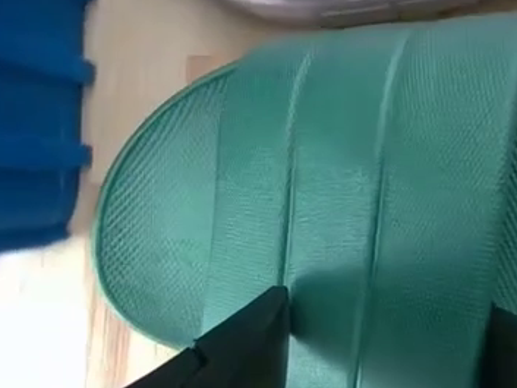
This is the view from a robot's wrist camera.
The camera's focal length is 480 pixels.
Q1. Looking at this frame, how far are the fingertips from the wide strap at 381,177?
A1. 3.1 centimeters

